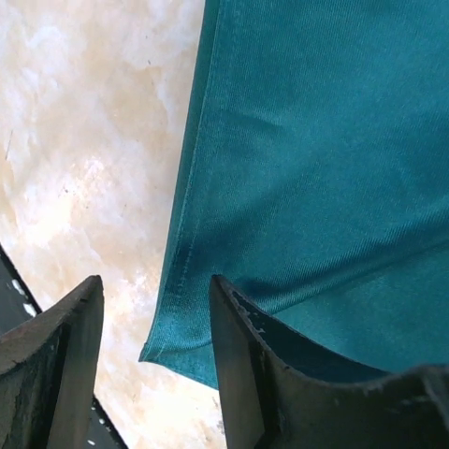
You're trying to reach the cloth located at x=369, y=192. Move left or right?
right
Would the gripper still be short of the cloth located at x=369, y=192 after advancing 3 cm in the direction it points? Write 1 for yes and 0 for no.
0
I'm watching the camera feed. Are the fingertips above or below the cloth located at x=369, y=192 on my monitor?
below
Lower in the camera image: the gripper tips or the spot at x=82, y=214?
the gripper tips
